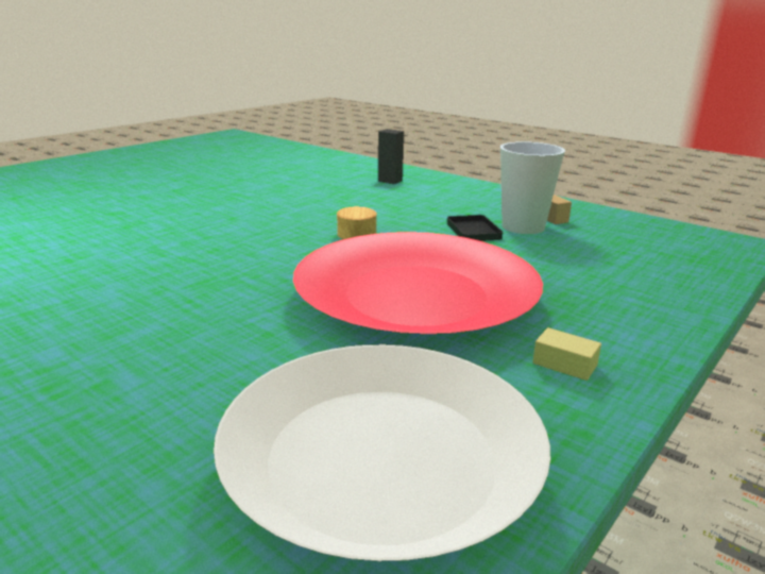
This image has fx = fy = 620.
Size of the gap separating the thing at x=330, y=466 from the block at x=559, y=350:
0.07 metres
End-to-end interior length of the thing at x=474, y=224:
0.07 metres
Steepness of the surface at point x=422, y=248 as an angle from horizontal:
26 degrees
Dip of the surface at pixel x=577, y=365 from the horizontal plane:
90 degrees
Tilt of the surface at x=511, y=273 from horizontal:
26 degrees
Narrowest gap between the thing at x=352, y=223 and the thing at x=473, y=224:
0.10 metres
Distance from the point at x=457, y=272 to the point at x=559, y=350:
0.20 metres
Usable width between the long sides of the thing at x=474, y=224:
0.05 metres
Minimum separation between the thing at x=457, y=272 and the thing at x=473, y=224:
0.05 metres
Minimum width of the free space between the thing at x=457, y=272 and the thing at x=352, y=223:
0.04 metres
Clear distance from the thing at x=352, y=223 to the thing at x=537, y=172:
0.16 metres
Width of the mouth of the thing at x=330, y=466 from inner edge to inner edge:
0.20 metres
